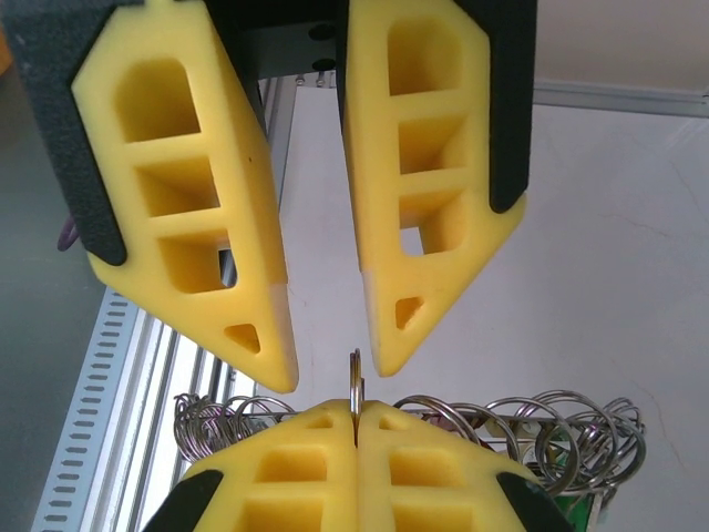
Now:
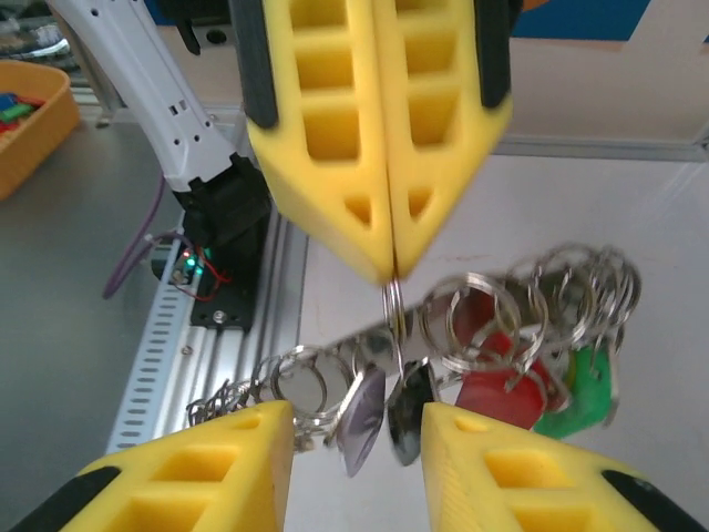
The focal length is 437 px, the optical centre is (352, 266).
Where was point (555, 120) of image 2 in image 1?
[558, 62]
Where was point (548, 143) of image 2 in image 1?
[548, 88]
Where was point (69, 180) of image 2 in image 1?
[20, 110]
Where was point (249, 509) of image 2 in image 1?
on the gripper
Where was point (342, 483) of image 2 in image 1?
hidden
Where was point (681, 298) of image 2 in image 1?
[662, 267]
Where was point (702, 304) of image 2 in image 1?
[682, 273]
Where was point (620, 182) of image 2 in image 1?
[618, 137]
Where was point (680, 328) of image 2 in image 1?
[656, 298]
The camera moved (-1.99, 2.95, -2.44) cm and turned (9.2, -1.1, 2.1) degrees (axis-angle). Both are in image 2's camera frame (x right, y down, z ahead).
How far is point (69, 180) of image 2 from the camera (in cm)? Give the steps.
Same point in image 1: (20, 110)
Lens distortion: small
Corrected for the turn = (20, 110) rotated by (-9.2, 1.1, -2.1) degrees = (42, 198)
Parallax in x = 42 - 69 = -27 px
Pixels from centre = 42 - 352 = -310 px
Depth = (focal length * move right - pixels from centre * move ahead) / parallax = (437 * (-1.99) - (-310) * (-2.44)) / (-27) = (-869.63 - 756.4) / (-27) = -1626.03 / (-27) = 60.2 cm
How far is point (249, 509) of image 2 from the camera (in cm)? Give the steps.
Same point in image 1: it moves with the camera, so can't triangulate
Depth: about 5.9 cm
